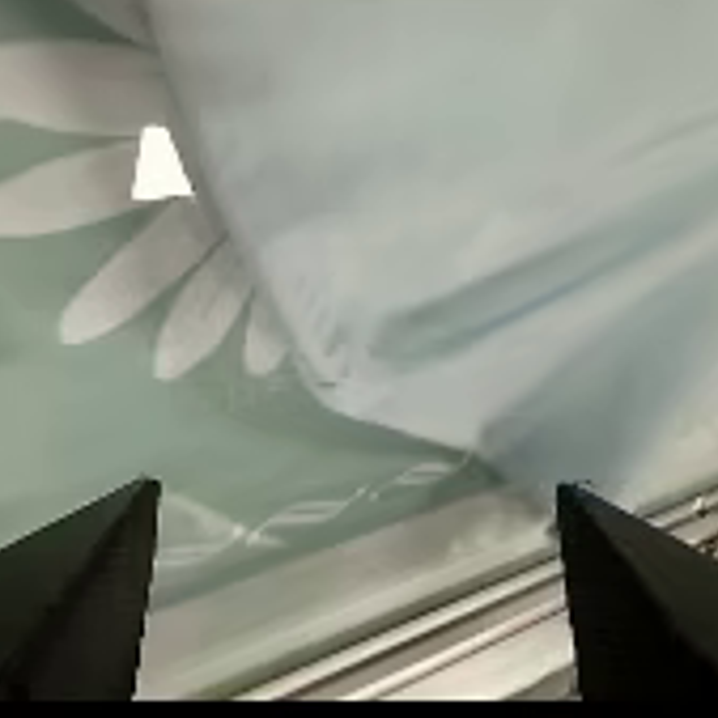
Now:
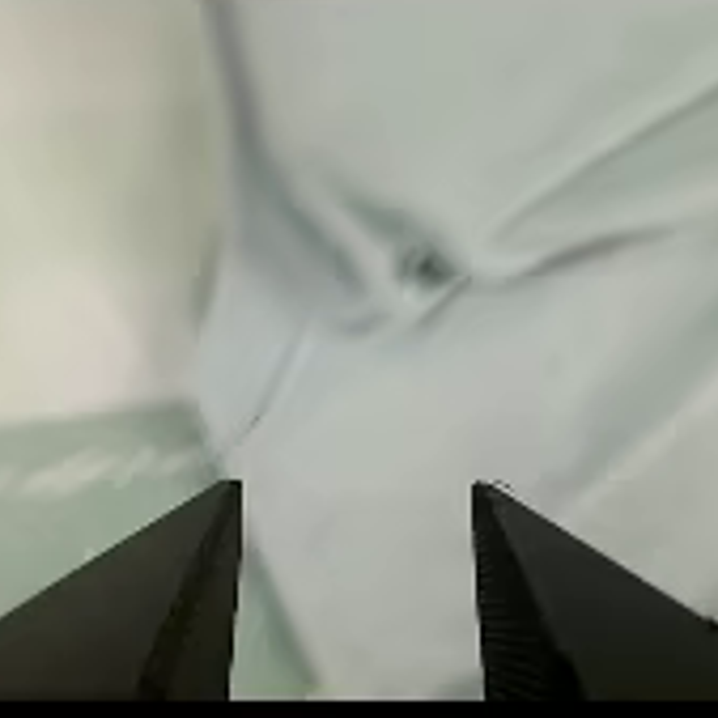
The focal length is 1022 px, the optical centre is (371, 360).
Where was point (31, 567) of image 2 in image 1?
out of view
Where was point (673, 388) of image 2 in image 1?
out of view
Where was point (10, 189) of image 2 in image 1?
out of view
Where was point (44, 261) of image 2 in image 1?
out of view
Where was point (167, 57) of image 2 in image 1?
out of view
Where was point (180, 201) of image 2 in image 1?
out of view
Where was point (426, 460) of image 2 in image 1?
out of view
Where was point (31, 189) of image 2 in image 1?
out of view
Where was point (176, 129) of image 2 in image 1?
out of view
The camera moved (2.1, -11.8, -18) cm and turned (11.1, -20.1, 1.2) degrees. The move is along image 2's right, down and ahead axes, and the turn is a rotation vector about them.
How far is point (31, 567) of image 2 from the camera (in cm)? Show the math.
Same point in image 1: out of view, so can't triangulate
Estimated depth ≈ 27.6 cm
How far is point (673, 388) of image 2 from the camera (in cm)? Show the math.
Same point in image 1: out of view, so can't triangulate
Estimated depth ≈ 31.1 cm
